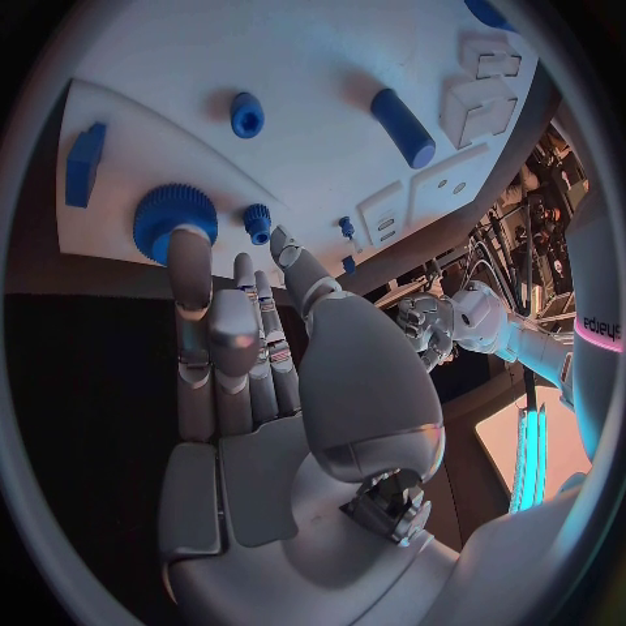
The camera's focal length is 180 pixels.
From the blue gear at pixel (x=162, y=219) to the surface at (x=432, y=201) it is twenty-nine centimetres.
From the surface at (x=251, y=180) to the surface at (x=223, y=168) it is two centimetres.
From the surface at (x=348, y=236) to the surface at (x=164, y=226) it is seventeen centimetres.
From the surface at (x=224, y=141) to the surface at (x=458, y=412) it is three hundred fifteen centimetres.
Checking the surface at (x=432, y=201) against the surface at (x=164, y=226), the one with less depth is the surface at (x=164, y=226).
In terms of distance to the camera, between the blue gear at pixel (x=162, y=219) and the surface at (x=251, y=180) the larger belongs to the surface at (x=251, y=180).
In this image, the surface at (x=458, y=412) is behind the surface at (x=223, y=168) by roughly one hundred seventy-eight centimetres.
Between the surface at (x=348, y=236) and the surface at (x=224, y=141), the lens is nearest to the surface at (x=224, y=141).
